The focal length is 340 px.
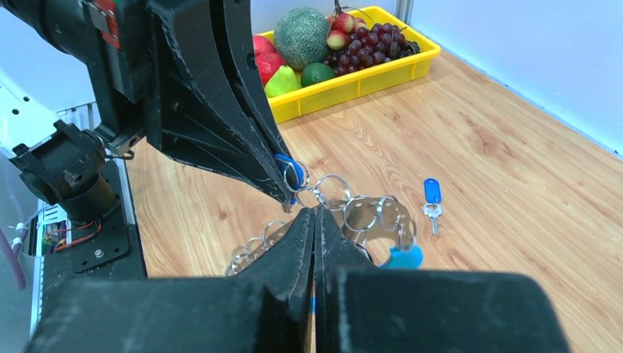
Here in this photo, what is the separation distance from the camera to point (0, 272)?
1.474 feet

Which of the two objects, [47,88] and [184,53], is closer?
[184,53]

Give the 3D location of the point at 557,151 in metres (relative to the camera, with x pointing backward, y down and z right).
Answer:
(-0.549, -0.042, 0.402)

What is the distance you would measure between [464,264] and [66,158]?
19.65 inches

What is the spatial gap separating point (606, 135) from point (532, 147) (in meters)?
0.131

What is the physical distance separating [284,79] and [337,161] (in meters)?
0.171

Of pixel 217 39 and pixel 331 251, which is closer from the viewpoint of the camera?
pixel 331 251

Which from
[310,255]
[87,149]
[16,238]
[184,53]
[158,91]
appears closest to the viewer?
[310,255]

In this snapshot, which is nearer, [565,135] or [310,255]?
[310,255]

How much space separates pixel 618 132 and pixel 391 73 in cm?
38.5

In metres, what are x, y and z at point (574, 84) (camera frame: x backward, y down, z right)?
(-0.581, -0.159, 0.456)

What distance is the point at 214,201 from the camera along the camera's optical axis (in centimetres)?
51.7

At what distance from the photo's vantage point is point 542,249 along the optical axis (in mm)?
434

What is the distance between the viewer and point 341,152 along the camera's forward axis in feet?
1.873

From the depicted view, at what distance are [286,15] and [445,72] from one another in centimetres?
35.1

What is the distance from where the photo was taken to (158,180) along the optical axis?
552mm

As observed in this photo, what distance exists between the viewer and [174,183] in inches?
21.45

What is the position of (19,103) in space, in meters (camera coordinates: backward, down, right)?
(-0.370, -0.080, -0.317)

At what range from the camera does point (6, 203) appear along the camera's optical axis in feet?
1.743

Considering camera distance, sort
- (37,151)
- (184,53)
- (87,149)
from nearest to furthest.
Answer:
(184,53)
(37,151)
(87,149)

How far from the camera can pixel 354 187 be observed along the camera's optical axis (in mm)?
520

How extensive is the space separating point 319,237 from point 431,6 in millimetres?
866

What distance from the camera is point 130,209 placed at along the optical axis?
513mm
